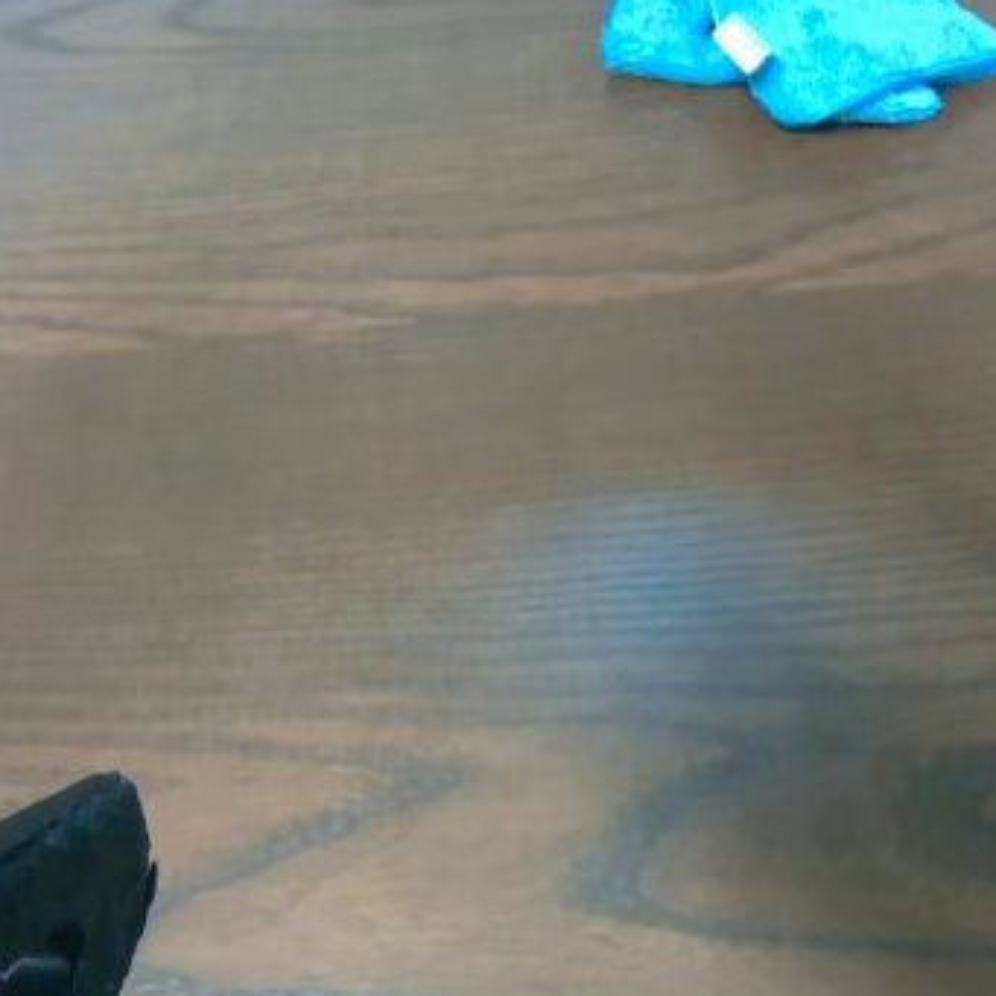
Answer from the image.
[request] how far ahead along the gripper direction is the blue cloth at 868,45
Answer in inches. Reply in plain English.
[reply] The axial distance from the jaws to the blue cloth at 868,45 is 14.2 in.
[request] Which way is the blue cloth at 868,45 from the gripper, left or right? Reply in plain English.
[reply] For alignment with the blue cloth at 868,45, the direction of travel is right.
